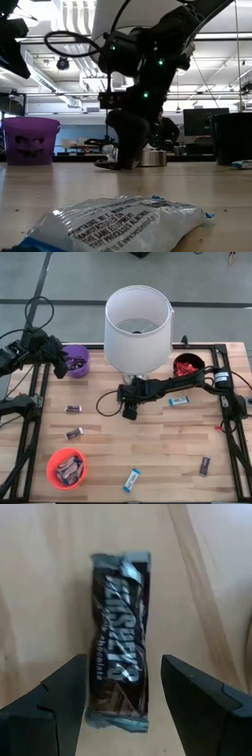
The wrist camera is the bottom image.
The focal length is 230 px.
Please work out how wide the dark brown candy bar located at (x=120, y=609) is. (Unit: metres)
about 0.024 metres

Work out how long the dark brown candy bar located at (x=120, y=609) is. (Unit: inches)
about 3.1 inches

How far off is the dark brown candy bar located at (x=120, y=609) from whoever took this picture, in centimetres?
about 10.4 centimetres

